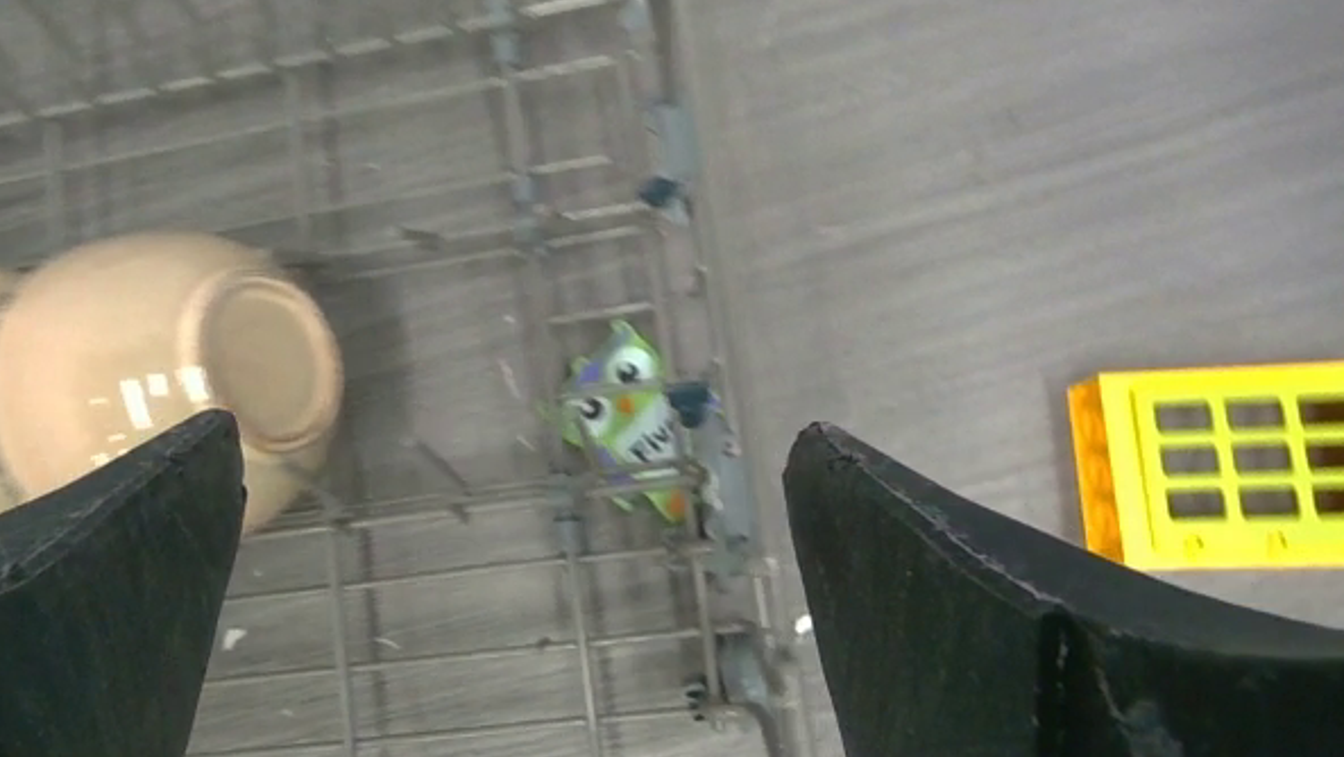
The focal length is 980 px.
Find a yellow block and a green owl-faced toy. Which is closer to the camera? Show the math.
Yellow block: at (1254, 465), depth ≈ 31.6 cm
Green owl-faced toy: at (619, 424), depth ≈ 36.9 cm
Comparison: 31.6 < 36.9
Closer: yellow block
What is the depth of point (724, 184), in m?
0.40
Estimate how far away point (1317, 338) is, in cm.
34.9
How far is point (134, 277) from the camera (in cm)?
29.5
